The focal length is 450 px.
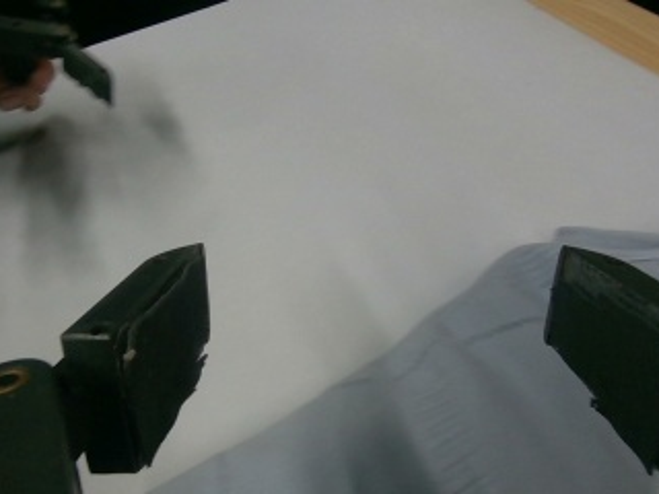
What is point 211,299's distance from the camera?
26.2cm

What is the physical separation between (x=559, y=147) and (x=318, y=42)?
0.228 metres

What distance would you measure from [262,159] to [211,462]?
0.203 meters

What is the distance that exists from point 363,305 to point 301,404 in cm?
6.1

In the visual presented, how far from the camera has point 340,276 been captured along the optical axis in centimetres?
25.6

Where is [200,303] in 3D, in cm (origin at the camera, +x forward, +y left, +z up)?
(9.0, 2.6, -1.1)

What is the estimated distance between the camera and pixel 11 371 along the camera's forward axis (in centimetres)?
6.3

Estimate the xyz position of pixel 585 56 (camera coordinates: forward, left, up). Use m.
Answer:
(0.348, -0.202, 0.150)

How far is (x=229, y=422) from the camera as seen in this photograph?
21.4 cm

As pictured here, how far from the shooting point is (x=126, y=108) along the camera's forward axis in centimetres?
37.5

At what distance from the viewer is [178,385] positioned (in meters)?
0.080

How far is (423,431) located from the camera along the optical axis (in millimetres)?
186

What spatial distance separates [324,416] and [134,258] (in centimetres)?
16.4

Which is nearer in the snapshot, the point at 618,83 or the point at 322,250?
the point at 322,250

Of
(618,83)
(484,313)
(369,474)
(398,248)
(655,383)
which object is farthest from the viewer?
(618,83)

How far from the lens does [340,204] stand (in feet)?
0.943

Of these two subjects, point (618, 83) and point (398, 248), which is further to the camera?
point (618, 83)

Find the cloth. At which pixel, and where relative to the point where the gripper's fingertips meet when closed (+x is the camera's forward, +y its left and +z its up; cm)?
(472, 402), offset (7.9, -5.2, -6.0)
